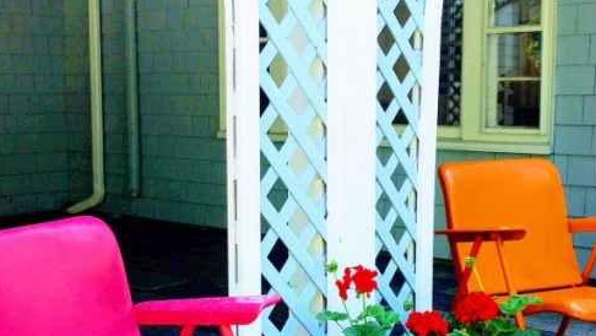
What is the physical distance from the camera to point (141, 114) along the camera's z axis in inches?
297

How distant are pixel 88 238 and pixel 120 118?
223 inches

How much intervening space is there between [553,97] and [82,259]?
3.91 meters

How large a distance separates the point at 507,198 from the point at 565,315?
21.4 inches

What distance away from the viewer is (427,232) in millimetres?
3030

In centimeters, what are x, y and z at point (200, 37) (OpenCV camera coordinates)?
(-72, -96, 704)

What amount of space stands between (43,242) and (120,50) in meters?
5.70

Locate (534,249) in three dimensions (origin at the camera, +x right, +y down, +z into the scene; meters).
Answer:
(0.85, 0.30, 3.57)

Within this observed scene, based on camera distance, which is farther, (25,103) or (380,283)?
(25,103)

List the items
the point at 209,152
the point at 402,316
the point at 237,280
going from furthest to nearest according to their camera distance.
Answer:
the point at 209,152
the point at 402,316
the point at 237,280

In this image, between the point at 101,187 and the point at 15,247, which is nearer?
the point at 15,247

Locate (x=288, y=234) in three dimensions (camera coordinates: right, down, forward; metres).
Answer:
(-0.03, 0.18, 2.64)

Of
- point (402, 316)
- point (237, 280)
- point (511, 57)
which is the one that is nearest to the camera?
point (237, 280)

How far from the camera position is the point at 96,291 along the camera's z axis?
216cm

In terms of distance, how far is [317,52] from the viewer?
2.69 m

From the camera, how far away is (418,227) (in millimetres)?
3022

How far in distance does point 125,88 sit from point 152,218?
107 cm

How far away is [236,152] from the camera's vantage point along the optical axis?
8.21 ft

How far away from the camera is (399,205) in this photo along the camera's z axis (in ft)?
9.74

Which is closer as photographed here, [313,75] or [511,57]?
[313,75]

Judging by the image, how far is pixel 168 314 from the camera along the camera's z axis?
2.15 metres

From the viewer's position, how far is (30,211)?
783cm

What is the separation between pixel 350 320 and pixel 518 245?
3.55 feet
